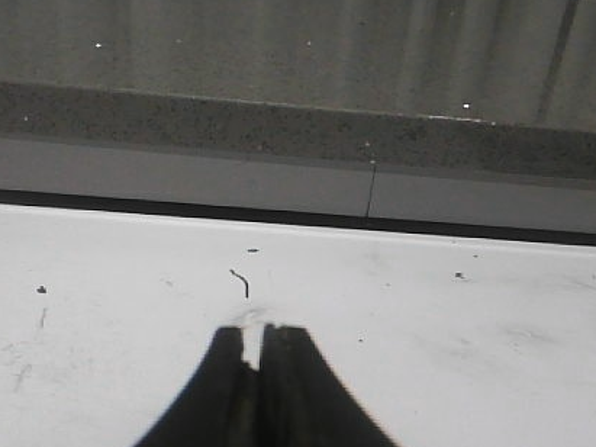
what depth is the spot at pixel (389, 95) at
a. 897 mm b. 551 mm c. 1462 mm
b
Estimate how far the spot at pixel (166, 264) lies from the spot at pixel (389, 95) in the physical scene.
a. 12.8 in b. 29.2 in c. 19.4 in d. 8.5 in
d
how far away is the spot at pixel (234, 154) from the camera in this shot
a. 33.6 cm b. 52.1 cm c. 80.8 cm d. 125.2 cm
b
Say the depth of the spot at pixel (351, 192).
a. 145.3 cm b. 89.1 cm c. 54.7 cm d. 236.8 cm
c
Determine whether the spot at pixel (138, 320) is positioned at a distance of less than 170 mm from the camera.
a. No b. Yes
a
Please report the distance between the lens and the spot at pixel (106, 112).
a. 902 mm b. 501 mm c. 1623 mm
b
